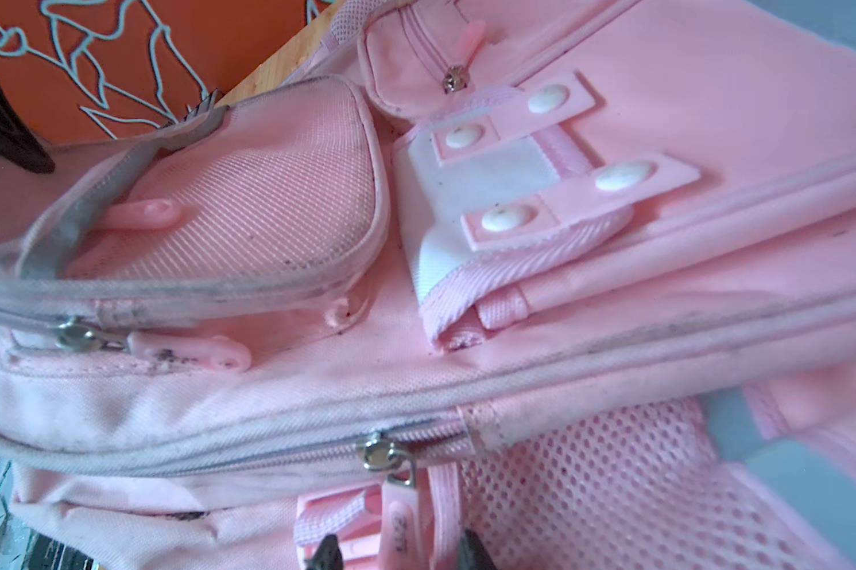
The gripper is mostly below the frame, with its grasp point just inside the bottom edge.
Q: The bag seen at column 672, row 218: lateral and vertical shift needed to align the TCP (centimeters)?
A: Right 6.5 cm, up 6.9 cm
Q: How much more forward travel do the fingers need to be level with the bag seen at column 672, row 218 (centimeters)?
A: 2.9 cm
